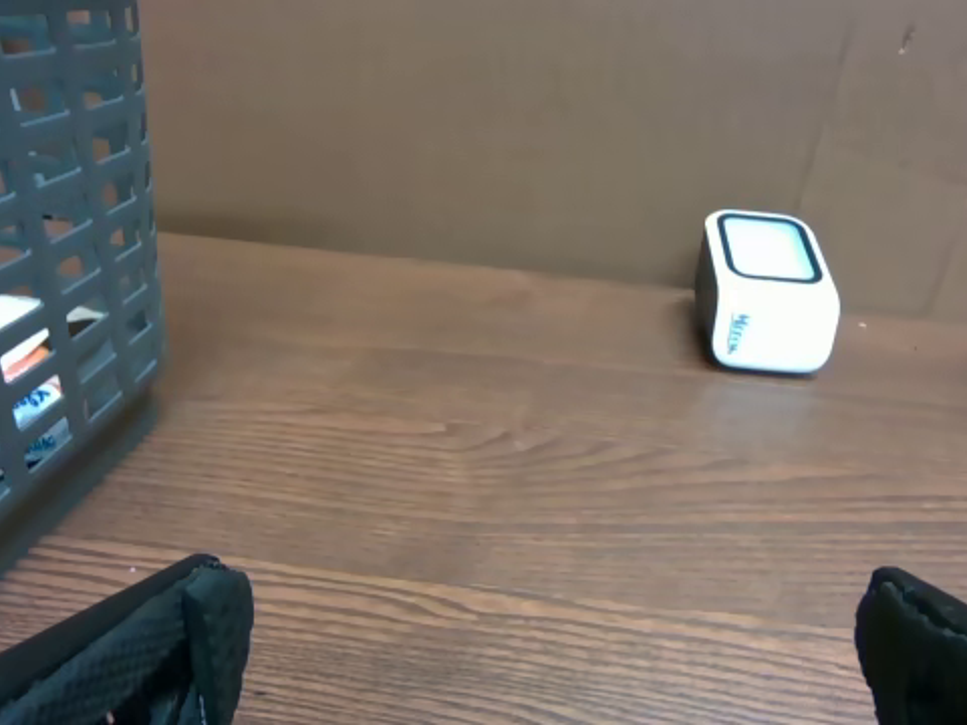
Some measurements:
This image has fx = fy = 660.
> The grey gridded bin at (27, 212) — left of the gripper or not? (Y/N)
Y
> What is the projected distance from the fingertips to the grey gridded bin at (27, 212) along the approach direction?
approx. 169 mm
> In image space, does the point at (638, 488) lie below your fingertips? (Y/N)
N
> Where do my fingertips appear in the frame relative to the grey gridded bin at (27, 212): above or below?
below
